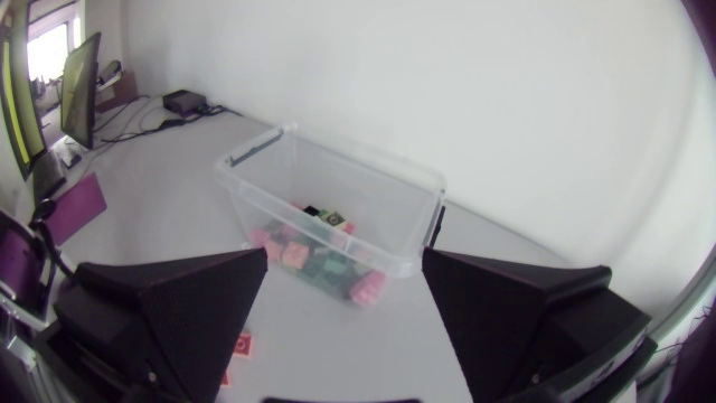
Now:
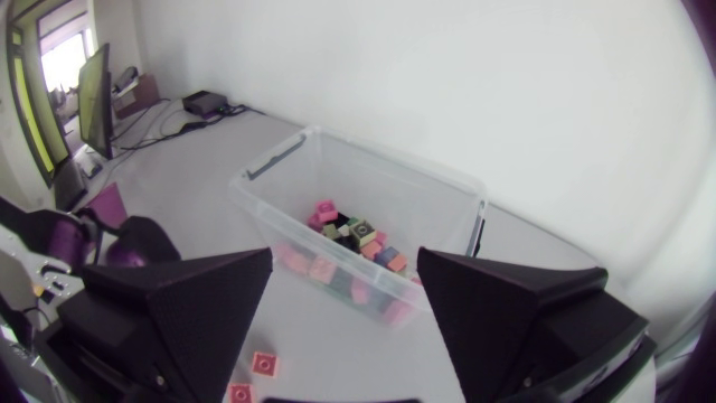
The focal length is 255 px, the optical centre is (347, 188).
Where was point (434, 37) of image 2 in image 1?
[406, 47]
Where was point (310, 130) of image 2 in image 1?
[287, 125]
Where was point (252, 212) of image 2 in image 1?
[234, 191]
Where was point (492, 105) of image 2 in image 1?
[457, 111]
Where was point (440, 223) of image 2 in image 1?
[404, 213]
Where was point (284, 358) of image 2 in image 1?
[259, 338]
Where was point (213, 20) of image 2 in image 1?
[198, 20]
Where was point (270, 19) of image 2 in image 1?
[254, 23]
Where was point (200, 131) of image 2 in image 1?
[179, 128]
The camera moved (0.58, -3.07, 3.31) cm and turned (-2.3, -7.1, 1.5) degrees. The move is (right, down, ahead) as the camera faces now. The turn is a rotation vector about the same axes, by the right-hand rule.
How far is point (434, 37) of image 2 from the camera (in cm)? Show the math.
In image 1: (406, 47)
Lens distortion: too large to triangulate
Estimated depth ≈ 41.7 cm
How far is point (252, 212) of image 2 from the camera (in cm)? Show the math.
In image 1: (234, 191)
Lens distortion: too large to triangulate
Estimated depth ≈ 26.6 cm
